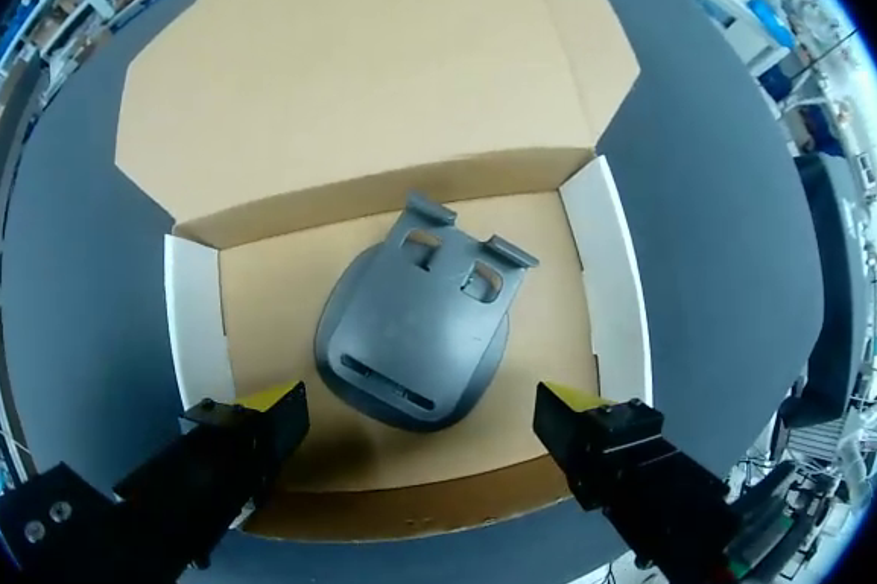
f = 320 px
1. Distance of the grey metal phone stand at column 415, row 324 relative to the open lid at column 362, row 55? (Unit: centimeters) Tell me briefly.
11.7 cm
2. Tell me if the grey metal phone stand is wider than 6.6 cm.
Yes.
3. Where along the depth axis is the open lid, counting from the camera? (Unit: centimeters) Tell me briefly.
10.9 cm.
